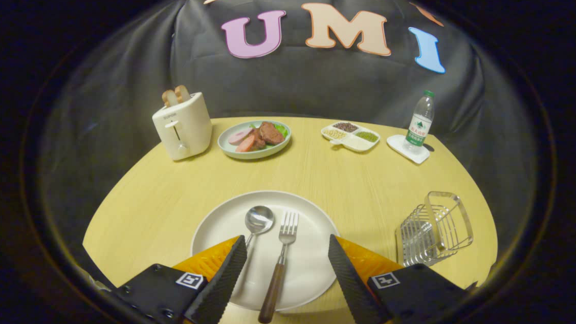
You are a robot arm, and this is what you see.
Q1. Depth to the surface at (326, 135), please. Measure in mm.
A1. It's roughly 488 millimeters from the lens.

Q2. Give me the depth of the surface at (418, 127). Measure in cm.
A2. I'd estimate 36.3 centimeters.

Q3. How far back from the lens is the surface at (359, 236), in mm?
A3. 229 millimeters, roughly.

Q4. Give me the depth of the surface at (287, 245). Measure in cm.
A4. Looks like 22.1 centimeters.

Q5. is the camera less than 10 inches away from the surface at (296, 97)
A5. no

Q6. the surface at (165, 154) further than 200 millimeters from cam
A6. yes

